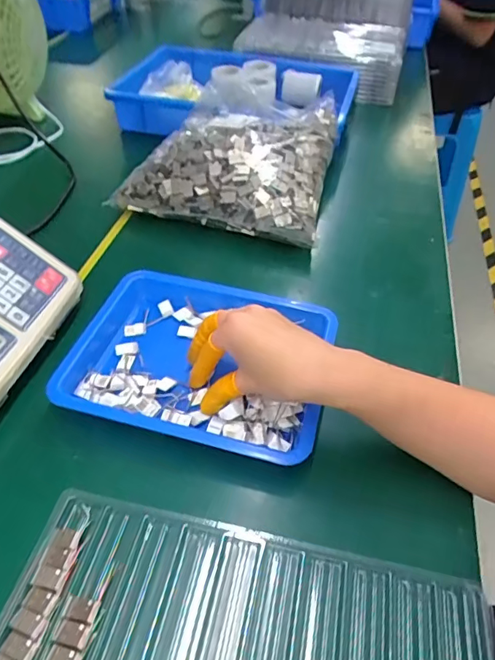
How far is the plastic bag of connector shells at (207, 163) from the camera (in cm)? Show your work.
Opposite edges: (104, 202), (319, 202)
Actual size ≈ 27.7 cm
Apparent size = 319 - 104 = 215 px
Focal length ≈ 480 px
Distance from the camera = focal length × actual size / apparent size = 480 × 27.7 / 215 = 61.8 cm
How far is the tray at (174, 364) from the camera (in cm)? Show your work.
Opposite edges: (54, 371), (316, 439)
Actual size ≈ 23.9 cm
Apparent size = √((316 - 54)² + (439 - 371)²) = 271 px
Distance from the camera = focal length × actual size / apparent size = 480 × 23.9 / 271 = 42.3 cm
